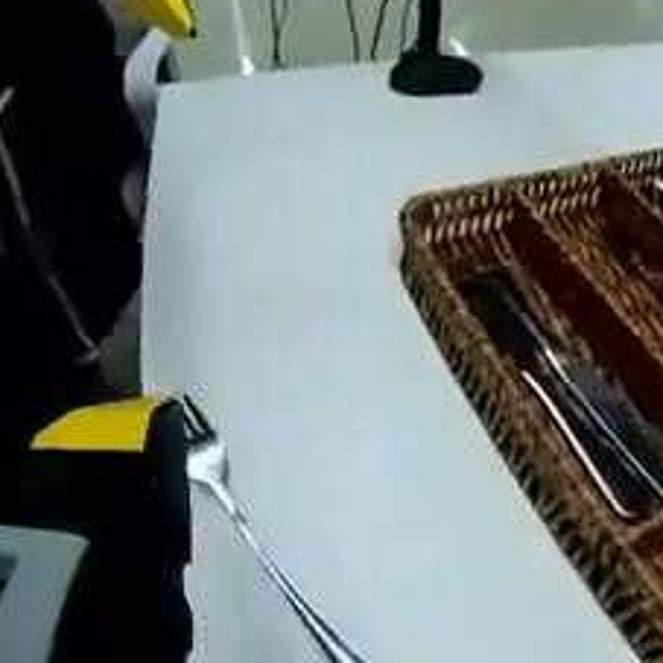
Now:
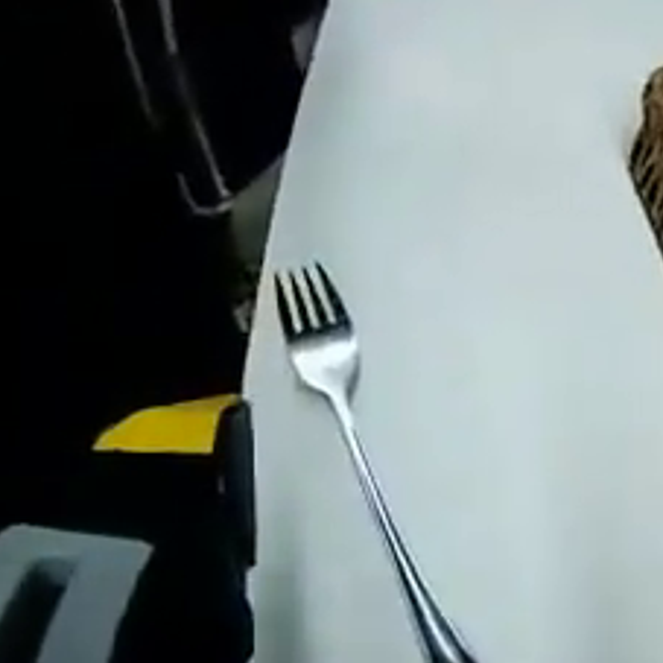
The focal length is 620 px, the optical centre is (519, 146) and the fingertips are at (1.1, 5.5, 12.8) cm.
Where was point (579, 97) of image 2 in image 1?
[357, 221]
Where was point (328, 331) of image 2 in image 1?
[200, 440]
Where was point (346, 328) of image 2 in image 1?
[212, 437]
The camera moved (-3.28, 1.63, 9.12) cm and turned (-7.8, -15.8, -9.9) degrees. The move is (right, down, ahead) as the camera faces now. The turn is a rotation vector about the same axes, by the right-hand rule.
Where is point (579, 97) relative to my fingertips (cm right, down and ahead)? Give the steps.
Same point in image 1: (357, 221)
Lens distortion: too large to triangulate
Estimated depth ≈ 37.2 cm
Right of the camera = (x - centre x) × depth / focal length = (579 - 519) × 37.2 / 620 = 3.6 cm
Down from the camera = (y - centre y) × depth / focal length = (97 - 146) × 37.2 / 620 = -2.9 cm
From the fingertips = (right, down, depth) - fingertips = (3.6, -2.9, 37.2) - (1.1, 5.5, 12.8) = (2.5, -8.4, 24.4) cm
Would closing now pinch that exact spot? no
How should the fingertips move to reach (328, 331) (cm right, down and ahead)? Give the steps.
Same point in image 1: (200, 440)
Lens distortion: too large to triangulate
Estimated depth ≈ 22.2 cm
Right of the camera ≈ -7.3 cm
Down from the camera ≈ 7.1 cm
From the fingertips = (right, down, depth) - fingertips = (-7.3, 7.1, 22.2) - (1.1, 5.5, 12.8) = (-8.4, 1.6, 9.4) cm
Would closing now pinch that exact spot? no
